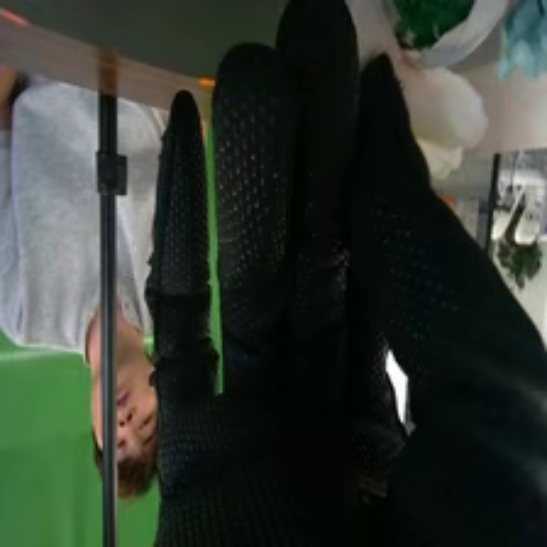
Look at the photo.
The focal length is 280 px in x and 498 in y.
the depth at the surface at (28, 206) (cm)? 55.3 cm
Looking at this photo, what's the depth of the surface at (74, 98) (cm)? 55.8 cm
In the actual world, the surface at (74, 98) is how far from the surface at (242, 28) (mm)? 514 mm
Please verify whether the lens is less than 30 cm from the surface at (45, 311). No
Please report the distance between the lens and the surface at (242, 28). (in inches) 9.0 in
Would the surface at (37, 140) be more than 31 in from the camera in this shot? No
